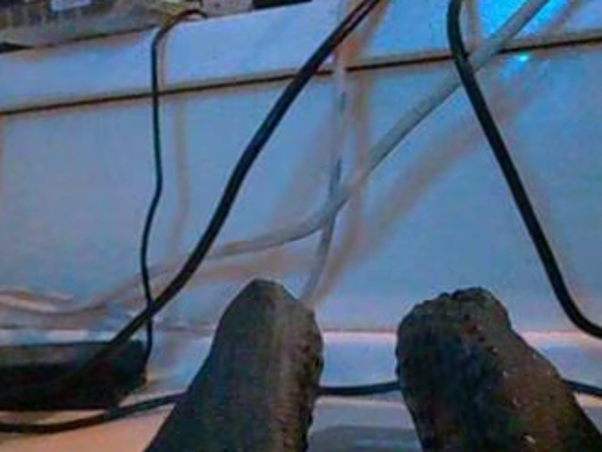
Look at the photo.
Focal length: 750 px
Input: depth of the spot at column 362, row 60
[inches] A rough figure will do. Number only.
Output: 16
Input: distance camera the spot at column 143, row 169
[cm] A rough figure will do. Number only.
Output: 49
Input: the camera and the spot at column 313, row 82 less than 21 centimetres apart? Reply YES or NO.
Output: NO.
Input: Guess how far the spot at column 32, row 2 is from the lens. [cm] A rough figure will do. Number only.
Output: 45
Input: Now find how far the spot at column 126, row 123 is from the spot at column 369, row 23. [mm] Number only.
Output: 181
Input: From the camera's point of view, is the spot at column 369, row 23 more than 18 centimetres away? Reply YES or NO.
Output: YES.
